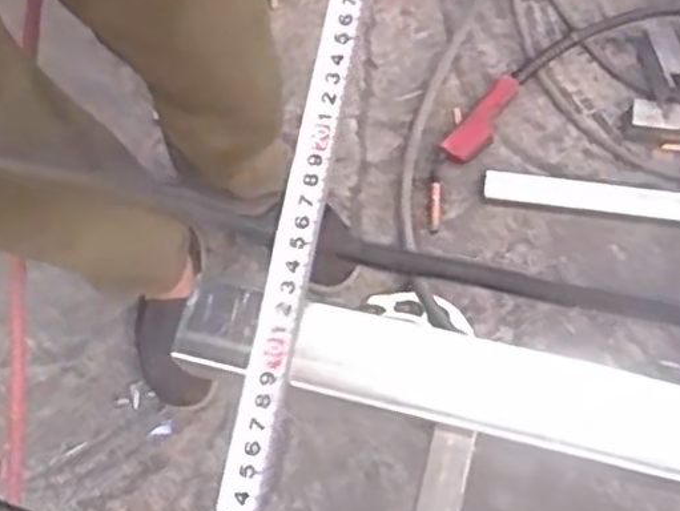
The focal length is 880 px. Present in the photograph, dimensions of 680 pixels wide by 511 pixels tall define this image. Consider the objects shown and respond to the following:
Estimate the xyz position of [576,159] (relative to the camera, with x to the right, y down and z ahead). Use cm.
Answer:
(32.7, -13.3, 120.7)

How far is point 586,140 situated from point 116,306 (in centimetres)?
67.8

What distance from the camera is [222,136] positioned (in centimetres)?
86.0

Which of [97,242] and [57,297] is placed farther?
[57,297]

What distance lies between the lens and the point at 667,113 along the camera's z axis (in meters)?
1.172

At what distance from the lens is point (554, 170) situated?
1.198 meters

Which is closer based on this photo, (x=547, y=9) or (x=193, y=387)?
(x=193, y=387)

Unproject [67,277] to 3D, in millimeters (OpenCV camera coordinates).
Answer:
(-360, 29, 1169)

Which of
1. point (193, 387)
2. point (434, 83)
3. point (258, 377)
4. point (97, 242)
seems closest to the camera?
point (258, 377)

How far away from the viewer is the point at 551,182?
1.191 m

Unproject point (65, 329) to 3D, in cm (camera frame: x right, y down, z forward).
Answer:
(-35.6, 9.6, 114.8)

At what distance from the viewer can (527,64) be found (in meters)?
1.244

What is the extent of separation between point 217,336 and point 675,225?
936 mm

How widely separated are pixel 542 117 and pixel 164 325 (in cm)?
58.7

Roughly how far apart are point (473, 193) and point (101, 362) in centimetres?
54.0

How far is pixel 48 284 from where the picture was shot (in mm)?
1162

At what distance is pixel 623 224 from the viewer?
3.860 feet

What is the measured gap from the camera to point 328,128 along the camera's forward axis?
0.400 metres

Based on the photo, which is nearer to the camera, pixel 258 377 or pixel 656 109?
pixel 258 377

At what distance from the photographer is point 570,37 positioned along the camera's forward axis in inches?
49.28

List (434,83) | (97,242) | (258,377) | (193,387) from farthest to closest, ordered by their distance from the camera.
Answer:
(434,83), (193,387), (97,242), (258,377)

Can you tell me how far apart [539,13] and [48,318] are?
803mm

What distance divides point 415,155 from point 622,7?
0.379 m
